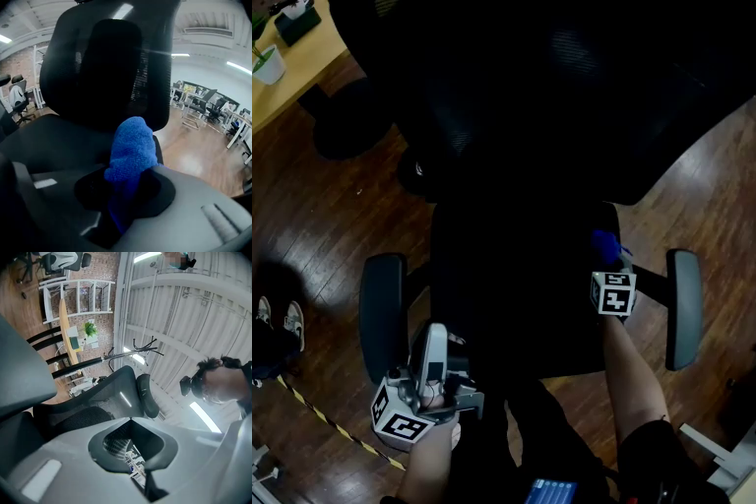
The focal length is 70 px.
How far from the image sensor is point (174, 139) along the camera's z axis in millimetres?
1033

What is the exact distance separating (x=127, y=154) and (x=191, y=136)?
1618mm

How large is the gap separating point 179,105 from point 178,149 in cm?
281.1

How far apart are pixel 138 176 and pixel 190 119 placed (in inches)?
102.32

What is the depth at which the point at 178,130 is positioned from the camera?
1.253 metres

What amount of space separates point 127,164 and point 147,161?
2.4 cm

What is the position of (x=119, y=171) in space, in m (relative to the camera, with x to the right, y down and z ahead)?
(-0.007, 0.050, 0.074)

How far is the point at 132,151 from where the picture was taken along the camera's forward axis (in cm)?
8.6

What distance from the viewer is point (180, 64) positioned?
8.288 feet

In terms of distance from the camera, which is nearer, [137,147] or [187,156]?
[137,147]

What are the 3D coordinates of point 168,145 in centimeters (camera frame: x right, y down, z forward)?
(58.7, 27.3, 91.6)

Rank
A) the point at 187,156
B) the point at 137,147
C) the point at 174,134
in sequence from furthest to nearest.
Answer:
the point at 174,134 > the point at 187,156 > the point at 137,147

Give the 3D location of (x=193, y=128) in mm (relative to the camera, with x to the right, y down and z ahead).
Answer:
(1594, 57, 1395)

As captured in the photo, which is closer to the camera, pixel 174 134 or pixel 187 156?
pixel 187 156

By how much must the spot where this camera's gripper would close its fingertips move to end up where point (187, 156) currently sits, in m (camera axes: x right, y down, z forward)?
(0.805, 0.343, 0.654)

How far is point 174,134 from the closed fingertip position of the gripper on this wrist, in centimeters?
134.8

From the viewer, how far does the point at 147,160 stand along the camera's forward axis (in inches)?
3.14

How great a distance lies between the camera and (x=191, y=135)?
114.4 centimetres

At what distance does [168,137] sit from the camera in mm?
1079

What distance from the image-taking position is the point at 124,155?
0.086 metres

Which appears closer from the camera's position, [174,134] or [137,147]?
[137,147]

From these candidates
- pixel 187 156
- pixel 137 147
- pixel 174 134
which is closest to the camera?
pixel 137 147

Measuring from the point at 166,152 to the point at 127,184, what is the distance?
3.052 feet

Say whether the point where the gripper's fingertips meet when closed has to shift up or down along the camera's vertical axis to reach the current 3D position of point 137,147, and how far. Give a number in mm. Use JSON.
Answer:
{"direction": "up", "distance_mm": 26}

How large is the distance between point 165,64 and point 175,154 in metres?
0.992

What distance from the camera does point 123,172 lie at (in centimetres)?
7.4
